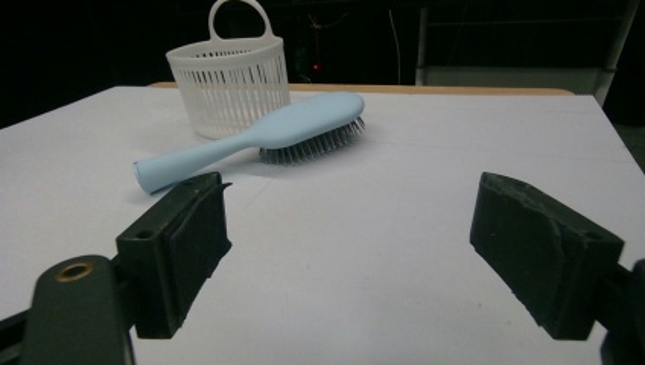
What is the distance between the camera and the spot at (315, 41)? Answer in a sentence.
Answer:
The camera sees the spot at (315, 41) at a depth of 184.3 centimetres.
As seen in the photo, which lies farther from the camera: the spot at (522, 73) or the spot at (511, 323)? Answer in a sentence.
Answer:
From the camera's viewpoint, the farther of the spot at (522, 73) and the spot at (511, 323) is the spot at (522, 73).
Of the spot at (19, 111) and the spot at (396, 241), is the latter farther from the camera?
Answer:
no
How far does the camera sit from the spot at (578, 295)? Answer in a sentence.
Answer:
Along the camera's viewing axis, the spot at (578, 295) is 6.7 centimetres out.
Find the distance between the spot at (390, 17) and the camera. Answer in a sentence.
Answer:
From where the picture was taken, the spot at (390, 17) is about 151.8 centimetres away.
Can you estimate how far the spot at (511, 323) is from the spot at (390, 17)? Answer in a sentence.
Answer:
The real-world distance between the spot at (390, 17) and the spot at (511, 323) is approximately 160.5 centimetres.
